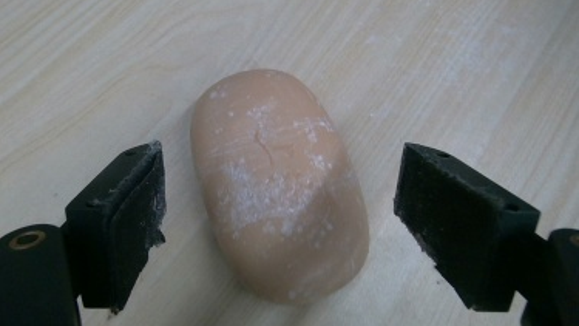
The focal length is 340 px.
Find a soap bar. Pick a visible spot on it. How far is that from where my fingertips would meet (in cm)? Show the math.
Where the fingertips would meet: at (282, 161), depth ≈ 11.2 cm
Soap bar: at (284, 204), depth ≈ 11.4 cm
Ahead = object depth − fingertip depth = 11.4 − 11.2 = 0.2 cm
Right of the fingertips ≈ 0.1 cm
Down from the fingertips ≈ 1.5 cm
Distance = √(ahead² + right² + down²) = √(0.2² + 0.1² + 1.5²) = 1.5 cm
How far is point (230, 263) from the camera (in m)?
0.119
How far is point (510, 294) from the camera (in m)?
0.067
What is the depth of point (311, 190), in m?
0.116
